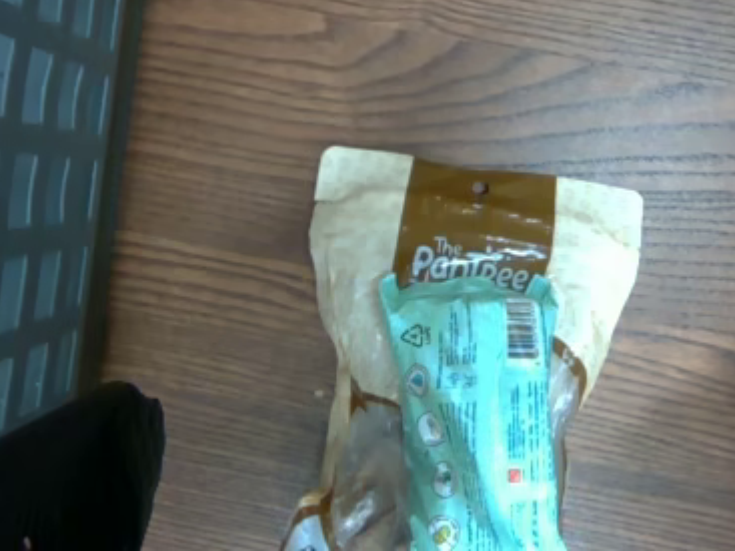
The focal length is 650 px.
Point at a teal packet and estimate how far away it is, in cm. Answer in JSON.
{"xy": [469, 327], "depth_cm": 26.6}
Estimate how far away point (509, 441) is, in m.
0.264
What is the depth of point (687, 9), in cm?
31.5
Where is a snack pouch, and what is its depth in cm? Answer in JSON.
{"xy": [517, 237], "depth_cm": 29.3}
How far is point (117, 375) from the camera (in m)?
0.318
